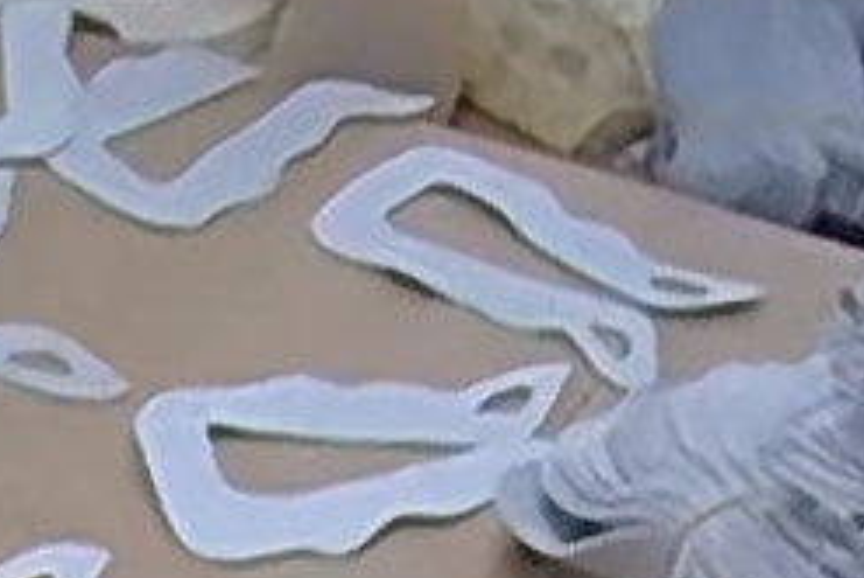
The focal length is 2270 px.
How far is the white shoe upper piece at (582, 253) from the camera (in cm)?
69.8
